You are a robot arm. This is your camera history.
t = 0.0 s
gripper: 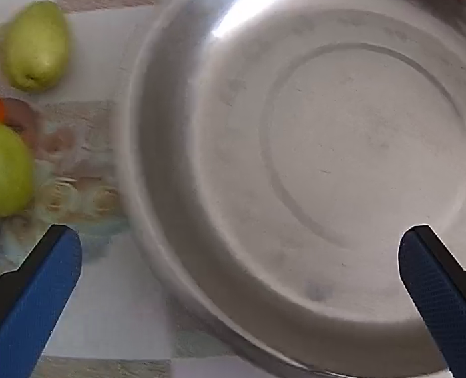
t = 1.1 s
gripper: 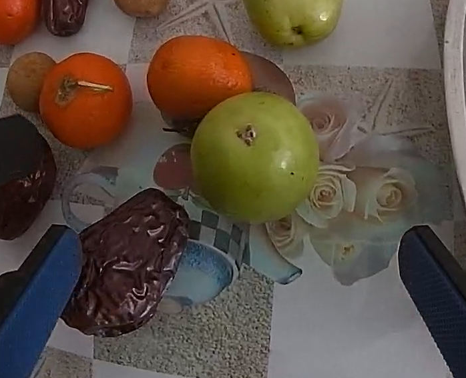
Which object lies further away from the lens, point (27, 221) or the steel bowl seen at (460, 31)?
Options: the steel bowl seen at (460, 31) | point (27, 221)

point (27, 221)

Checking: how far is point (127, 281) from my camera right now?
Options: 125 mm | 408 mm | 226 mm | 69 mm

125 mm

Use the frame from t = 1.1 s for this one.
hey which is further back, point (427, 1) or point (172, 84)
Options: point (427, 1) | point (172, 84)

point (427, 1)

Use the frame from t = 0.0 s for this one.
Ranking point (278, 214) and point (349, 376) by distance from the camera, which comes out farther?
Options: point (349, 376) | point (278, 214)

point (278, 214)

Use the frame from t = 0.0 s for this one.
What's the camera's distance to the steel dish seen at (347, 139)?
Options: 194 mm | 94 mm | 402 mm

194 mm

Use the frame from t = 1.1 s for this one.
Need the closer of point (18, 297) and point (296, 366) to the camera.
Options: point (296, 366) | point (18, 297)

point (18, 297)

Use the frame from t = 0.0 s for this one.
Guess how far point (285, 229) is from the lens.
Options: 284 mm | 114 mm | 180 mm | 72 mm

180 mm

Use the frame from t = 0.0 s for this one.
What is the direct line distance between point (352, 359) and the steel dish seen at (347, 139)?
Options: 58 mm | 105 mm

105 mm

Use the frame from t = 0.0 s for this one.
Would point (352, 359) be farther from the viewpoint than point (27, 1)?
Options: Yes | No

No

